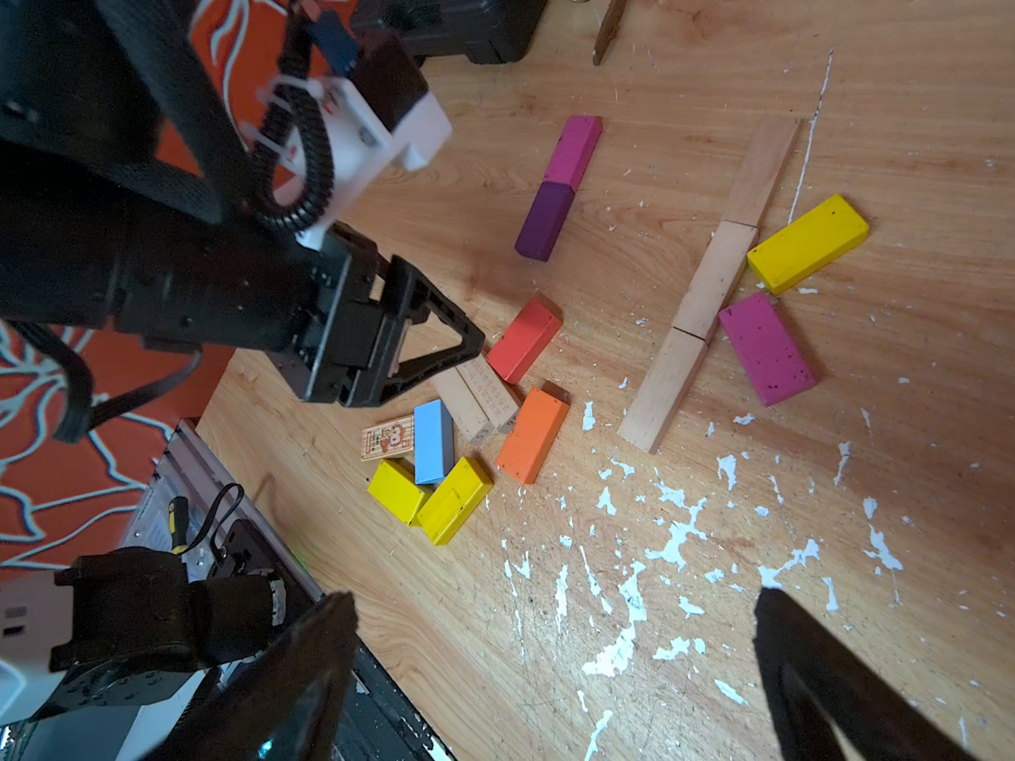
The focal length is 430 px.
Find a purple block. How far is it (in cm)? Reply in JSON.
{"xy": [770, 357], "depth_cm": 25.2}
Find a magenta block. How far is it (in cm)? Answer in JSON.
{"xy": [580, 136], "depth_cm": 36.4}
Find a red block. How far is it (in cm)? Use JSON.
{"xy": [533, 328], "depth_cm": 32.7}
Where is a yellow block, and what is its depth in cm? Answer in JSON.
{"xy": [830, 228], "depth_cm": 25.7}
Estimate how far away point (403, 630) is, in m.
0.326
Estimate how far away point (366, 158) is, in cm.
18.1
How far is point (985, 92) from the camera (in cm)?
24.9
